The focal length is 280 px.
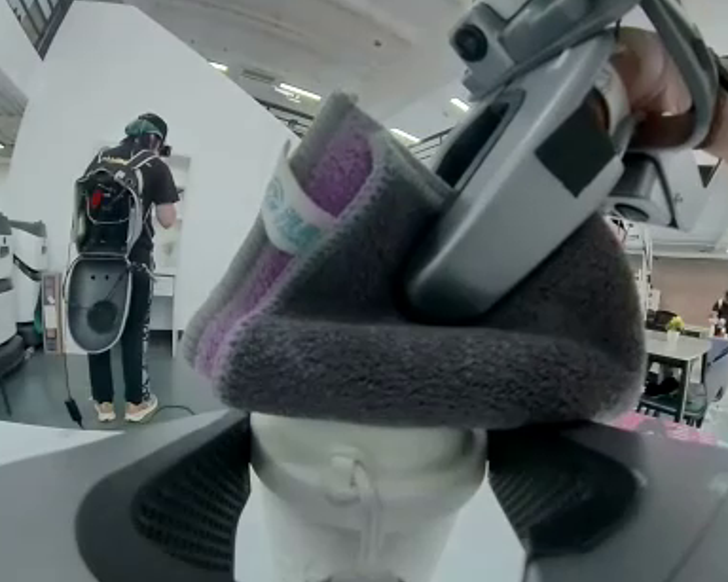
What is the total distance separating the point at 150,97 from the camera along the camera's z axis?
2.152 m

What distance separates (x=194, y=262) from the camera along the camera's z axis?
2.685 m

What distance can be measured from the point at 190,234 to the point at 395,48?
243.61 inches

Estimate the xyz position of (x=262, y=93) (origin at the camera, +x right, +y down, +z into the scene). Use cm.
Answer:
(-279.4, -532.3, 656.5)

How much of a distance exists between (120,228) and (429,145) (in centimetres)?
590.2

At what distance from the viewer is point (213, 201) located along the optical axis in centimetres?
269.9

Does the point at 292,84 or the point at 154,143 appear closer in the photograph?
the point at 154,143

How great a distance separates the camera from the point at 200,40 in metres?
4.716

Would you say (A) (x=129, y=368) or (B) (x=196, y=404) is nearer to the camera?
(A) (x=129, y=368)

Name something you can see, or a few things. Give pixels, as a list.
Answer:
- grey cloth (431,344)
- white drink cup (359,539)

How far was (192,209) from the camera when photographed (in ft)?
8.467

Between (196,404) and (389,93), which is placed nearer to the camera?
(196,404)

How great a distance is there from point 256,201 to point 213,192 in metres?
0.484

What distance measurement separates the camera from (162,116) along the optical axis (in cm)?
225.3

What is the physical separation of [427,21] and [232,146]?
206.21 inches

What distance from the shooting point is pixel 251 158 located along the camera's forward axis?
2.866m

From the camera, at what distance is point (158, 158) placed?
120.5cm

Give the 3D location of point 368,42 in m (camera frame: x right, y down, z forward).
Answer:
(0.072, -5.609, 5.170)
